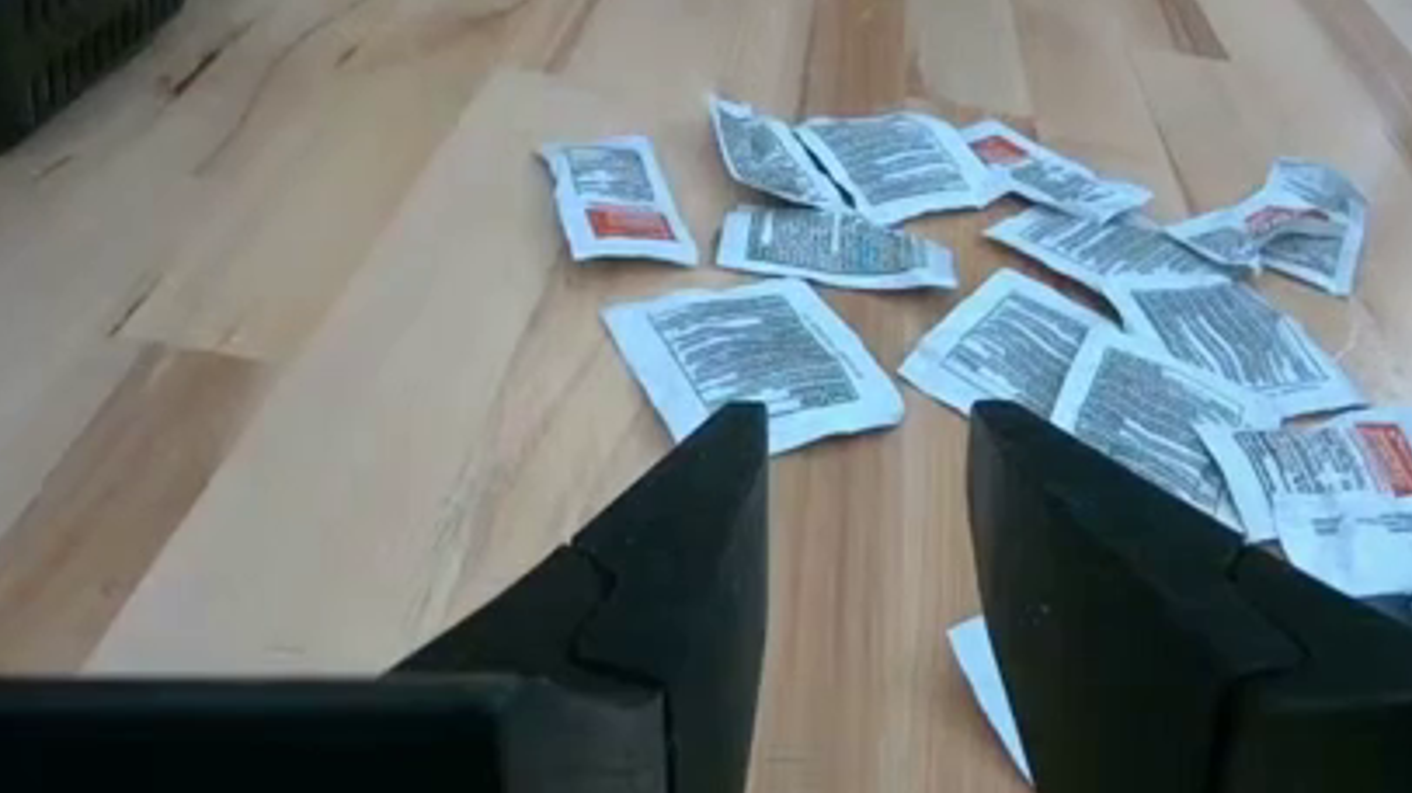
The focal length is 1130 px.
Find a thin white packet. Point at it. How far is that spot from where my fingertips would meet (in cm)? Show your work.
Where the fingertips would meet: pixel (877, 460), depth ≈ 11.0 cm
Thin white packet: pixel (822, 248), depth ≈ 29.5 cm
Forward = object depth − fingertip depth = 29.5 − 11.0 = 18.5 cm
Right of the fingertips ≈ 0.3 cm
Down from the fingertips ≈ -2.3 cm
Straight-line distance = √(forward² + right² + down²) = √(18.5² + 0.3² + (-2.3)²) = 18.6 cm
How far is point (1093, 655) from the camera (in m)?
0.076
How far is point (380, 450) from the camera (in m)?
0.222
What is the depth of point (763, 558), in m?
0.092
